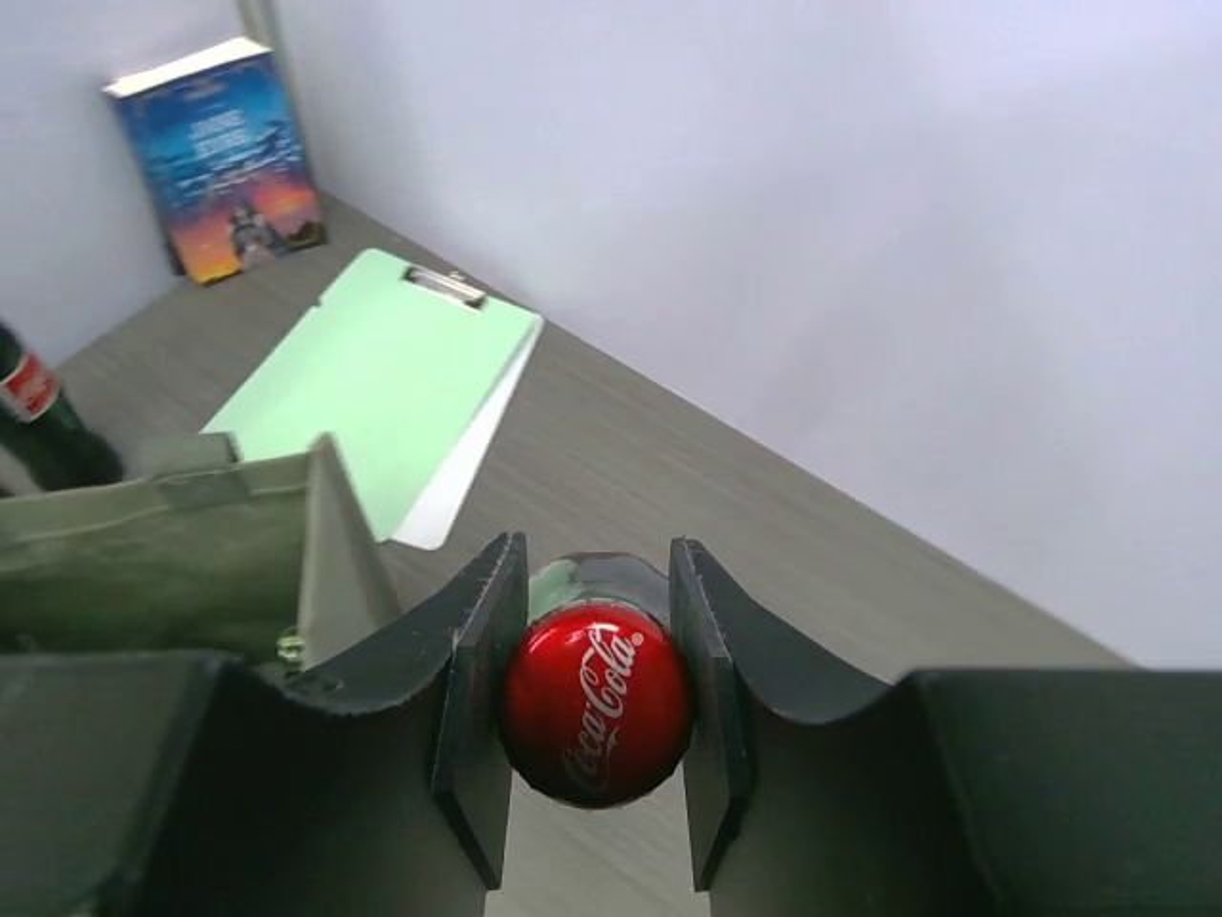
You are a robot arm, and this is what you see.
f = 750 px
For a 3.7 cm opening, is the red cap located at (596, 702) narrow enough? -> Yep.
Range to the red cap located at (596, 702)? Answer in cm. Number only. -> 9.8
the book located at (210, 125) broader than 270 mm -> Nope.
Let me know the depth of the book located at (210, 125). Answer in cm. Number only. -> 71.4
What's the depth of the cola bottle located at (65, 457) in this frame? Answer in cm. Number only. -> 61.0
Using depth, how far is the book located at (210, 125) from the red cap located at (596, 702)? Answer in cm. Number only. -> 80.8
